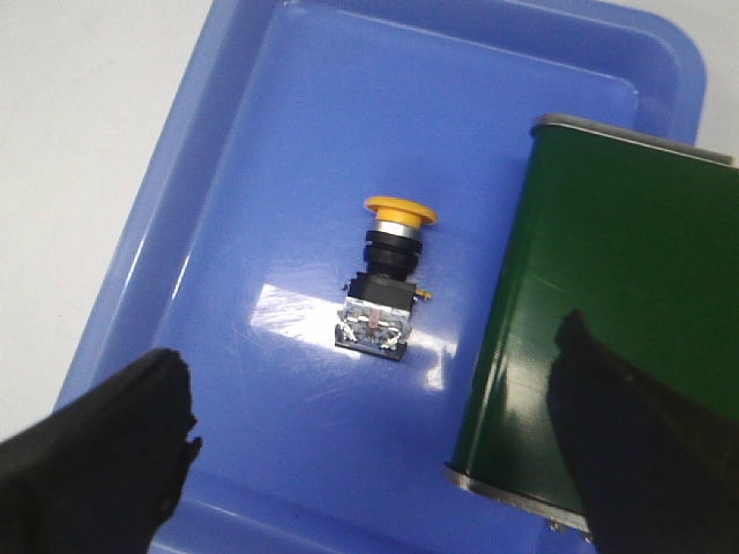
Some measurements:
What's the z-distance of the surface at 515,444 from the camera? No need to be exact.
Answer: approximately 0.22 m
Tell me the distance from the viewpoint to the surface at 77,32. No need to be exact.
Answer: approximately 0.35 m
how far is it the surface at 597,249 to the surface at 401,434
No need to be exact.
Answer: approximately 0.13 m
Say which is more distant from the camera: the surface at 401,434 or the surface at 597,249.
Answer: the surface at 401,434
Could you check if the surface at 60,433 is closer to the camera than 0.1 m?
Answer: yep
How far does the camera sit from the surface at 599,296? No need to be exact.
Answer: approximately 0.23 m
